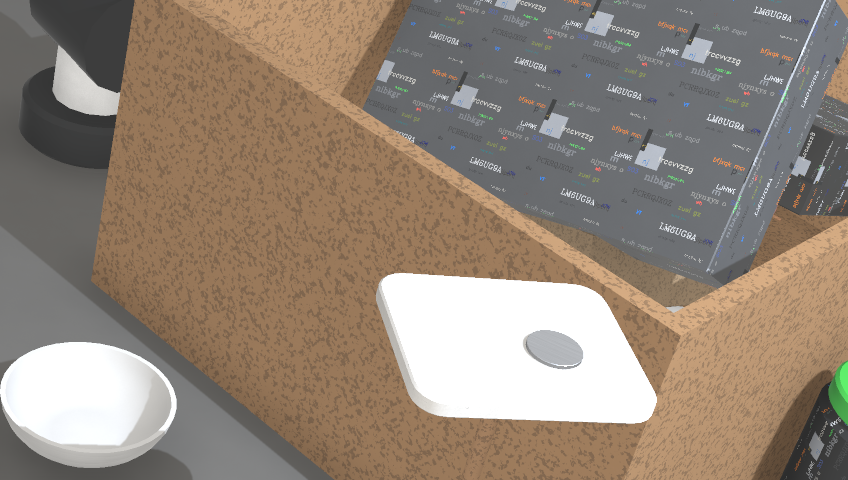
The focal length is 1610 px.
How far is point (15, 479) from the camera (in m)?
0.891
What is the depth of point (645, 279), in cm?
105.1
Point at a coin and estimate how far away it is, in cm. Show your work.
Pixel: (554, 349)
Edge pixels: (526, 340), (582, 358)
Size in pixels = √((582 − 526)² + (358 − 340)²) = 59 px
True size ≈ 2.5 cm
Distance = focal length × true size ÷ size in pixels = 1610 × 2.5 ÷ 59 = 68.2 cm
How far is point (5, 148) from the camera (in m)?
1.176
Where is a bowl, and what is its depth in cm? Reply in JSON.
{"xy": [87, 403], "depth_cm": 95.3}
